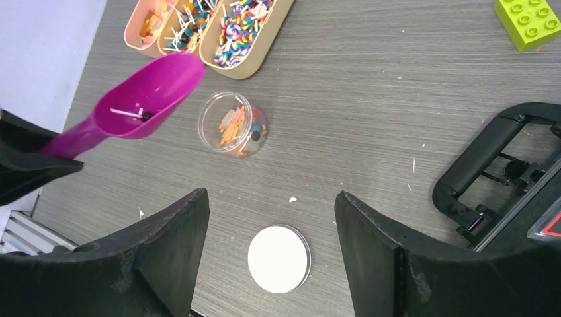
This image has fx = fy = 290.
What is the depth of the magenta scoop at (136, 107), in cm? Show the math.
Actual span ~ 17.3 cm
Edge pixels: (65, 157), (202, 61)
Span in the image = sqrt((202 - 65)**2 + (157 - 61)**2) = 167 px
Depth = focal length * actual span / span in the image = 290 * 17.3 / 167 = 30.0 cm
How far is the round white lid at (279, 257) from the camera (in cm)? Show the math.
Actual span ~ 8.1 cm
Edge pixels: (279, 225), (279, 292)
Span in the image = 292 - 225 = 67 px
Depth = focal length * actual span / span in the image = 290 * 8.1 / 67 = 35.1 cm
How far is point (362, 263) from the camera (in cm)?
10.2
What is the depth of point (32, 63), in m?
0.636
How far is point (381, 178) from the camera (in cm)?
33.8
